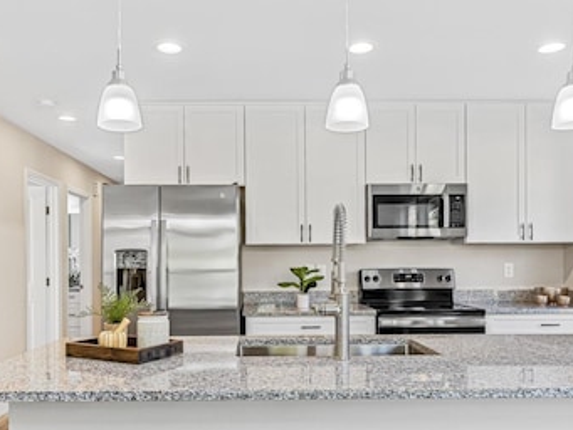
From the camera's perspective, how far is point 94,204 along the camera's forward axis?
767 centimetres

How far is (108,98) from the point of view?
2080 millimetres

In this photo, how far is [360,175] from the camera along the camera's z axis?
441 centimetres

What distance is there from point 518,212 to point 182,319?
2499 mm

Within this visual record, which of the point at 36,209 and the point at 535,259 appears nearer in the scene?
the point at 535,259

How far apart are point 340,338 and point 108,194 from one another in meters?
2.62

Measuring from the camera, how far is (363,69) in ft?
12.3

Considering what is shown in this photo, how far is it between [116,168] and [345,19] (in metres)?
5.10

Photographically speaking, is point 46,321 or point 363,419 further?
point 46,321

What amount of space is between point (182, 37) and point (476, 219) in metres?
2.35

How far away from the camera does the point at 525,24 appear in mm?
3002

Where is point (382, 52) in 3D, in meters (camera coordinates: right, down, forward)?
(0.54, -0.89, 3.45)

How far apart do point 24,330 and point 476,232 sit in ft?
12.6

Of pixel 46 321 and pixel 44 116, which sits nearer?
pixel 44 116

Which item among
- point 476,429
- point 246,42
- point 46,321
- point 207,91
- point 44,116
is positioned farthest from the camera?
point 46,321

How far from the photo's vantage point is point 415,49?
3379 millimetres

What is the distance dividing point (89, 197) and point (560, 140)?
5.22 m

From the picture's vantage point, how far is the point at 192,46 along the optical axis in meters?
3.43

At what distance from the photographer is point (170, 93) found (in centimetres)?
432

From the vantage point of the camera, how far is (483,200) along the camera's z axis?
4.35m

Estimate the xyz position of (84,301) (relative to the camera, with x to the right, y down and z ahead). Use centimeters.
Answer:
(-236, 105, 749)

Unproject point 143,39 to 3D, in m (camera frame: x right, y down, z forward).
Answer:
(-0.72, -0.89, 3.35)

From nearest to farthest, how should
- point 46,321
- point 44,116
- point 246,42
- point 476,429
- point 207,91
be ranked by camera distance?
1. point 476,429
2. point 246,42
3. point 207,91
4. point 44,116
5. point 46,321
